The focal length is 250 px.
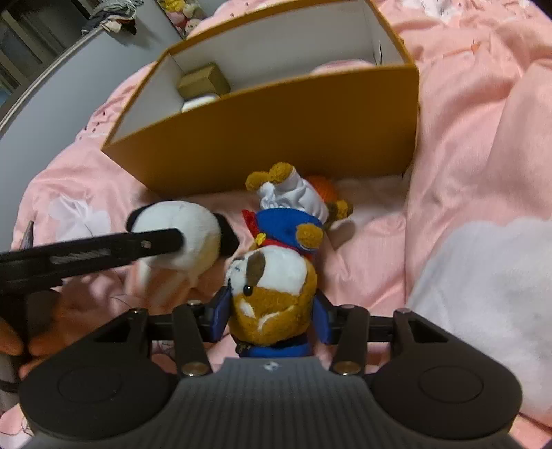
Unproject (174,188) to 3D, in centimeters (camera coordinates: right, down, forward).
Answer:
(-11.5, -5.2, 29.0)

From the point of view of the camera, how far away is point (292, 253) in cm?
13.1

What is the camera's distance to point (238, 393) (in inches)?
1.88

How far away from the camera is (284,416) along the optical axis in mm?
42

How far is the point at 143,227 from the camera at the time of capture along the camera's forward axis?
0.656 feet

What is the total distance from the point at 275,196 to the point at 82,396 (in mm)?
135

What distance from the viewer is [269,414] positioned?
42 millimetres

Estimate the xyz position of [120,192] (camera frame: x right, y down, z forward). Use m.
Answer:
(-0.198, -0.052, 0.294)

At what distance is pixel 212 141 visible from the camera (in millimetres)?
211

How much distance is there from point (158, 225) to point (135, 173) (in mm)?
111

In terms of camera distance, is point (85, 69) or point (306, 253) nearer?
point (306, 253)

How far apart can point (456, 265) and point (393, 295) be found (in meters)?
0.086

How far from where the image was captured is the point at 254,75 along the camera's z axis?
1.159 ft

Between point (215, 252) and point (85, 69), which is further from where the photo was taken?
point (85, 69)

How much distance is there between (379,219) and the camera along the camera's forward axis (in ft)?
0.691

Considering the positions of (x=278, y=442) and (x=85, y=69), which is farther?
(x=85, y=69)

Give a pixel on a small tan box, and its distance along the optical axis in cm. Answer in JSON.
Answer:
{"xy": [204, 81], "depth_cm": 32.3}

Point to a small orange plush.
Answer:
[322,188]

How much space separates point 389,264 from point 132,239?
183 mm
